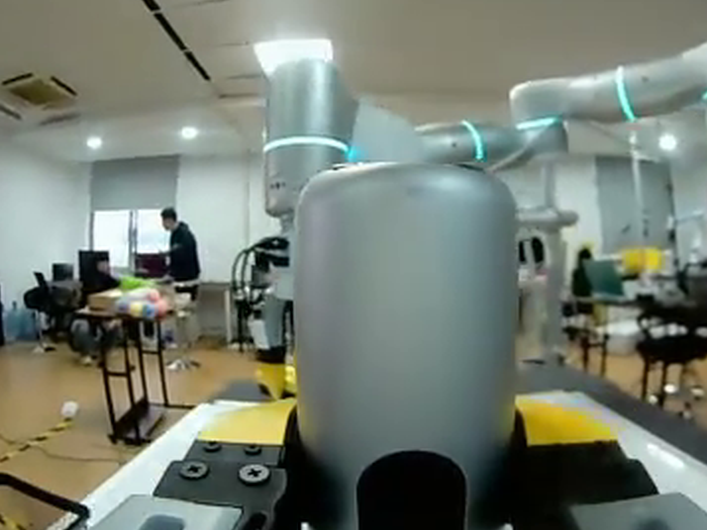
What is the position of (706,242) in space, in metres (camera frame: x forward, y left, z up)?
(3.734, -4.193, 0.167)

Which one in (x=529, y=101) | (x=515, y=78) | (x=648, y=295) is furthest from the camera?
(x=515, y=78)

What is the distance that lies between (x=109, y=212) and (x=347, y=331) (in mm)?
5849

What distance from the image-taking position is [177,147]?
189.46 inches

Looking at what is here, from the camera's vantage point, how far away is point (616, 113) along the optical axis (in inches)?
22.74

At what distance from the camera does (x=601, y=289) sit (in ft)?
7.528

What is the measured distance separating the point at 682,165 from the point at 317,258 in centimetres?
572.1

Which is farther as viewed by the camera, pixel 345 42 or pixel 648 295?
pixel 345 42

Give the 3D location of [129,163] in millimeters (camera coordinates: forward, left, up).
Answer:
(4907, 3021, 1256)

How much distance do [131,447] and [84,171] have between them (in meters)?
4.572

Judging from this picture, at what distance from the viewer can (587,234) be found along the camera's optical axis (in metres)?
4.476

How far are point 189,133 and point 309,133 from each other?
4.723 metres

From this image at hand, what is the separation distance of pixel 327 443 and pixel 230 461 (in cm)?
2.1

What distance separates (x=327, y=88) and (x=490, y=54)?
307.8 centimetres

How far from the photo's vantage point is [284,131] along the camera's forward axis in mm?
448

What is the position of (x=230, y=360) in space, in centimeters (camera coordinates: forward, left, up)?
(411.0, 126.9, -99.0)

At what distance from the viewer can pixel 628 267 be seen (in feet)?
13.214

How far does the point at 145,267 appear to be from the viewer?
188.68 inches

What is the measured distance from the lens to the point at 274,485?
0.071 metres

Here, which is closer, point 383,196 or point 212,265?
point 383,196

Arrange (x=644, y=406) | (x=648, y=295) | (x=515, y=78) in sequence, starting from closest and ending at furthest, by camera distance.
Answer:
(x=644, y=406) < (x=648, y=295) < (x=515, y=78)

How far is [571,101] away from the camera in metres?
0.639

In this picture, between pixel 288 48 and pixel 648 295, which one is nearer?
pixel 648 295
